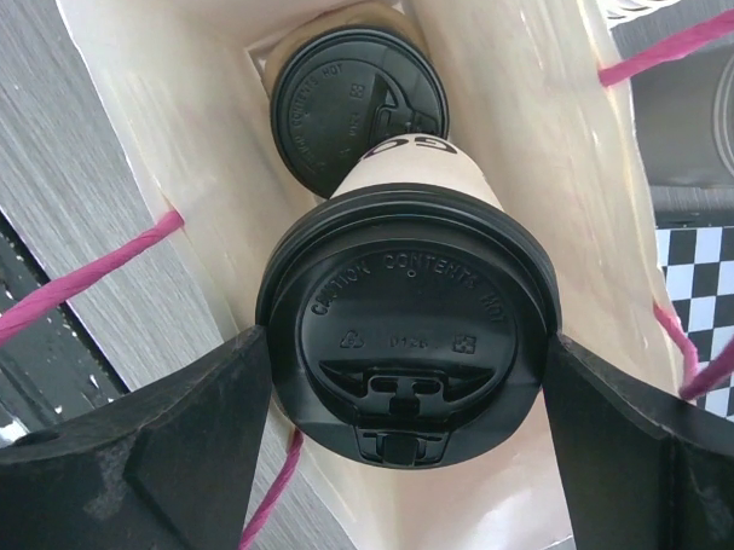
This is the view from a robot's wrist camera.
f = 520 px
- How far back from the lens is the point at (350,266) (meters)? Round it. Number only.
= 0.13
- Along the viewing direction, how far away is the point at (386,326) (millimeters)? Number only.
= 137
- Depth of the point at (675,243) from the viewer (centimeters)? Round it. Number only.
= 48
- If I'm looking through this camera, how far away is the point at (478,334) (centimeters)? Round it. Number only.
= 14
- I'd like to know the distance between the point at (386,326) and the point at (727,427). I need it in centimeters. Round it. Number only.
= 8
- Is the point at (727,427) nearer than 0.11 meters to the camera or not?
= Yep
